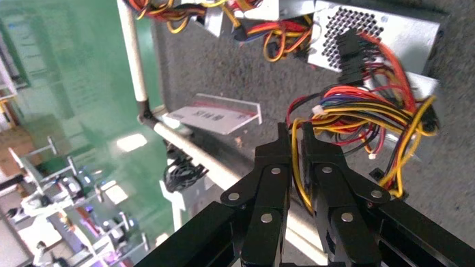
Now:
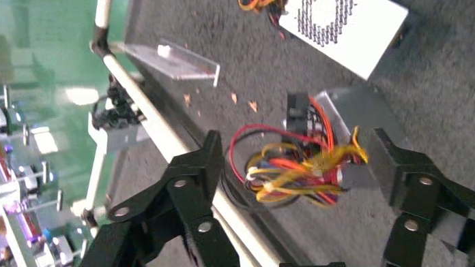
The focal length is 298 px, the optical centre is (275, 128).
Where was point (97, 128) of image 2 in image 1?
[171, 192]
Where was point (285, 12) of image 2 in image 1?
[313, 51]
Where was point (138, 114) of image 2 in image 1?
[200, 168]
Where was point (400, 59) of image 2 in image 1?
[441, 59]
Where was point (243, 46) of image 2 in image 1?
[276, 81]
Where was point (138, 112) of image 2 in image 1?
[200, 166]
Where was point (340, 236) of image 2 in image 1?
hidden
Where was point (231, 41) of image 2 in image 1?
[263, 79]
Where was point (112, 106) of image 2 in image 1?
[176, 166]
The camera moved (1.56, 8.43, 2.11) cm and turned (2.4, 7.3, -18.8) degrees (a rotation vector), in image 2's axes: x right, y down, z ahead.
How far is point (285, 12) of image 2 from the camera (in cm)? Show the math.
Same point in image 1: (313, 51)
Lens distortion: small
Without the rotation = (313, 51) rotated by (-2.4, -7.3, 18.8) degrees = (296, 75)
Disparity in y = 75 - 12 = 63 px
Pixels from centre = 75 - 128 = -53 px
Depth = (focal length * move down - pixels from centre * move ahead) / disparity = (298 * 8.43 - (-53) * 2.11) / 63 = (2512.14 - (-111.83)) / 63 = 2623.97 / 63 = 41.7 cm
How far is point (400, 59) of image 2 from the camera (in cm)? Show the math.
Same point in image 1: (441, 59)
Lens distortion: small
Without the rotation = (441, 59) rotated by (-2.4, -7.3, 18.8) degrees = (404, 123)
Disparity in y = 123 - 59 = 64 px
Pixels from centre = 123 - 128 = -5 px
Depth = (focal length * move down - pixels from centre * move ahead) / disparity = (298 * 8.43 - (-5) * 2.11) / 64 = (2512.14 - (-10.55)) / 64 = 2522.69 / 64 = 39.4 cm
